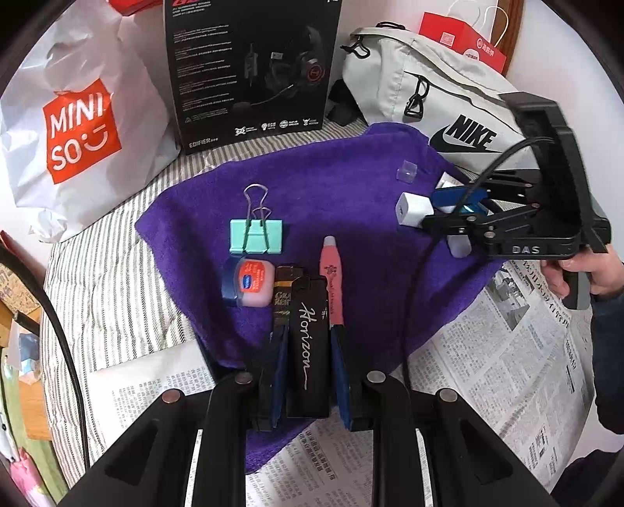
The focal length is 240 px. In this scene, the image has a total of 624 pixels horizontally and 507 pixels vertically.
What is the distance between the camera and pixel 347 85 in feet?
0.99

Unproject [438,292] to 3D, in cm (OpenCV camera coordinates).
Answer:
(11.2, 1.9, 18.4)

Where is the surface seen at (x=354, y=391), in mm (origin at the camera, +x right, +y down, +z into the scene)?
(16, 41, 73)

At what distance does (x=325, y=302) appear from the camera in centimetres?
12.5

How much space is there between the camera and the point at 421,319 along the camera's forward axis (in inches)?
6.70

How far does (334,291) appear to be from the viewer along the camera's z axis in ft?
0.54

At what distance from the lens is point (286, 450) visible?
0.12 meters

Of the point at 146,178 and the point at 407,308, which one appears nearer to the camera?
the point at 407,308

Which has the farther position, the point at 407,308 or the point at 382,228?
the point at 382,228

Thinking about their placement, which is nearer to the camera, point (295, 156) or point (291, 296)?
point (291, 296)

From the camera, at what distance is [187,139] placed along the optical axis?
9.83 inches

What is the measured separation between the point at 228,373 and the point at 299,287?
63 millimetres

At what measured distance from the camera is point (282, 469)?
0.11 metres

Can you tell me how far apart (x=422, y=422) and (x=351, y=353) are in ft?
0.14

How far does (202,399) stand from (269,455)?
0.09 metres

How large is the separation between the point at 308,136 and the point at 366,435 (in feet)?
1.19

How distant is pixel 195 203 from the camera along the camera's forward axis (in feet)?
0.62
